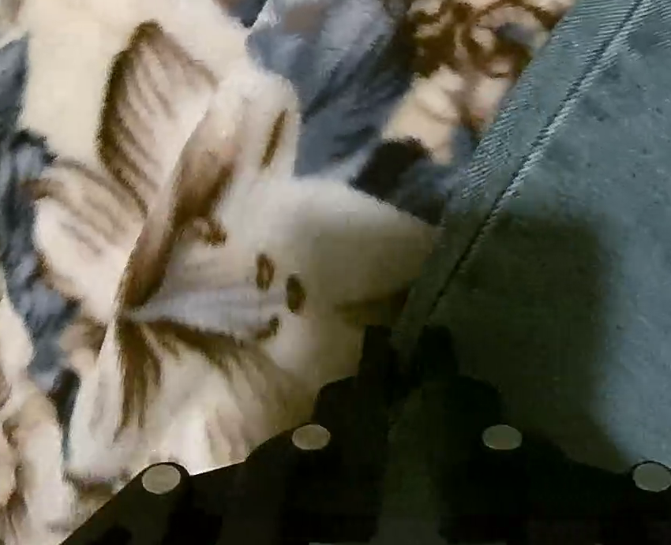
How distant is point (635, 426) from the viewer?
0.187 metres

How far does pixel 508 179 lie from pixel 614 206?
0.045 m

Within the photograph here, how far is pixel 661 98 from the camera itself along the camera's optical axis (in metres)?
0.151

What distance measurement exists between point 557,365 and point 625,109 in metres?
0.110

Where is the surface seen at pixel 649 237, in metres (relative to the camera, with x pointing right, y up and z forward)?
(0.126, 0.012, 0.166)

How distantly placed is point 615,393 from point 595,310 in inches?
1.69

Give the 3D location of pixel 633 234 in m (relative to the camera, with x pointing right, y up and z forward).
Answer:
(0.119, 0.014, 0.168)

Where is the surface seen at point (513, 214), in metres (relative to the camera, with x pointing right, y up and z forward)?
(0.069, 0.022, 0.178)

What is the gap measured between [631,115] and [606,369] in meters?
0.109

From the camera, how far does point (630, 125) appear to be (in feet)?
0.518

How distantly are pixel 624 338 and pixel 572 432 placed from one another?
1.94 inches

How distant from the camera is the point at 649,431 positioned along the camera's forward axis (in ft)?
0.612

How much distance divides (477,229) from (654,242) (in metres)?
0.076

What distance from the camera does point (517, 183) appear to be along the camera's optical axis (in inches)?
6.92

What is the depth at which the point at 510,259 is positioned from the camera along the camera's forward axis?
0.596 ft

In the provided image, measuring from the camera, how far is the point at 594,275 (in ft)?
0.576

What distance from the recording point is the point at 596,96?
0.523ft

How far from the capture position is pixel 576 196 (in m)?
0.171
